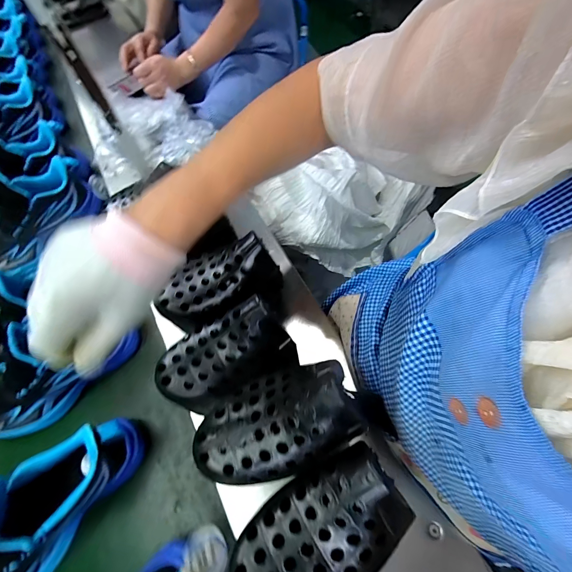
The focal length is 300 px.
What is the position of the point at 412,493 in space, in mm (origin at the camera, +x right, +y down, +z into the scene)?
(155, 254, 372)

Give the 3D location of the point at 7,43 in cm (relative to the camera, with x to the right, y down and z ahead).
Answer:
(-73.6, -64.1, 80.4)

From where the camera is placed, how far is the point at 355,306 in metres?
0.451

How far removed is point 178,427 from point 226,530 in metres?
0.140

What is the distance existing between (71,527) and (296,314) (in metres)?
0.375

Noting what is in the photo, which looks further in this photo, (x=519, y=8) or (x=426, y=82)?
(x=426, y=82)

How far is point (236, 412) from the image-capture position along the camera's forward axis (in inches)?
10.45

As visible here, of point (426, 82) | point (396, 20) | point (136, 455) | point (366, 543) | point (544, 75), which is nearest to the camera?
point (544, 75)

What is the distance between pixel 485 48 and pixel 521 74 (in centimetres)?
4.2

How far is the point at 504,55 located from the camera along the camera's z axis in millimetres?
161

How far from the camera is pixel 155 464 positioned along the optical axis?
1.388 feet

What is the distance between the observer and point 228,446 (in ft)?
0.815

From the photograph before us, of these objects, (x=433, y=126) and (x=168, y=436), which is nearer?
(x=433, y=126)

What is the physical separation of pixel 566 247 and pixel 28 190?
0.688m

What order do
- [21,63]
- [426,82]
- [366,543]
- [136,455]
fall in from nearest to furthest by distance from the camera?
[426,82] < [366,543] < [136,455] < [21,63]

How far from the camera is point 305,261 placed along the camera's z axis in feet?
2.479

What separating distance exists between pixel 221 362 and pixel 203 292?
0.084m

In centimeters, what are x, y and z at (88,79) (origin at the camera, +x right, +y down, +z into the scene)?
(-27.8, -29.0, 42.7)

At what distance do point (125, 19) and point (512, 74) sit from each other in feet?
4.841

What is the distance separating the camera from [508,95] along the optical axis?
0.150 meters

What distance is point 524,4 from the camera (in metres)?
0.148

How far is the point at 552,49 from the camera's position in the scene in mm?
131
